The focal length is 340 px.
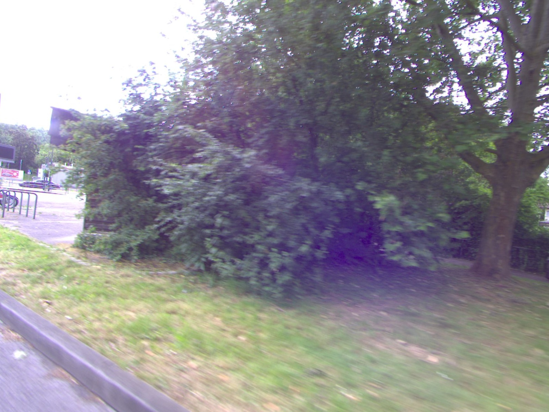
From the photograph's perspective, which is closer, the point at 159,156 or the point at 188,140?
the point at 188,140

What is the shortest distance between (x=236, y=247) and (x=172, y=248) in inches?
86.2

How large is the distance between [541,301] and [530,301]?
1.06 m

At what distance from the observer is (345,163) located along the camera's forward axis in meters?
7.32

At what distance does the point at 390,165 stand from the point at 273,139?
7.58 feet

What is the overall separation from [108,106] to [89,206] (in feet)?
7.10

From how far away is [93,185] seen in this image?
21.9 feet

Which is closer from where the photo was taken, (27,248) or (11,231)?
(27,248)

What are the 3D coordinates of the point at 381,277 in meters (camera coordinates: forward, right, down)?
(7.61, 2.47, 1.59)

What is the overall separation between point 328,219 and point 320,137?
2243mm

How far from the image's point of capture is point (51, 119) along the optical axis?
7918mm

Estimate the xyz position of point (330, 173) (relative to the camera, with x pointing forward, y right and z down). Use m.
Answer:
(8.65, 1.44, -0.79)

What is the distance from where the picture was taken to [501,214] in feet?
30.0

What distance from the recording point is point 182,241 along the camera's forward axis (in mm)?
7336

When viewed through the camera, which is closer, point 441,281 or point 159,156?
point 159,156

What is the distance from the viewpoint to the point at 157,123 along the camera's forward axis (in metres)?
6.65

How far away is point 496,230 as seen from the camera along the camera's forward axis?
9152 mm

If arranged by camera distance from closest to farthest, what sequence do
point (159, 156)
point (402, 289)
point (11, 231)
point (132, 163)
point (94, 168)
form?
point (402, 289), point (159, 156), point (132, 163), point (94, 168), point (11, 231)

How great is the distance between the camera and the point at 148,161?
7080 mm

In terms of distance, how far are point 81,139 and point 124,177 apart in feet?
4.54

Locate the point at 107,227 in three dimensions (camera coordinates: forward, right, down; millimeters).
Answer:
(8166, -3871, 480)

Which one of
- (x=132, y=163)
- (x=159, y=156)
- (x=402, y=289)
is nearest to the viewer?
(x=402, y=289)

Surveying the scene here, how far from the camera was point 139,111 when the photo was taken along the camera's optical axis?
7.49 m
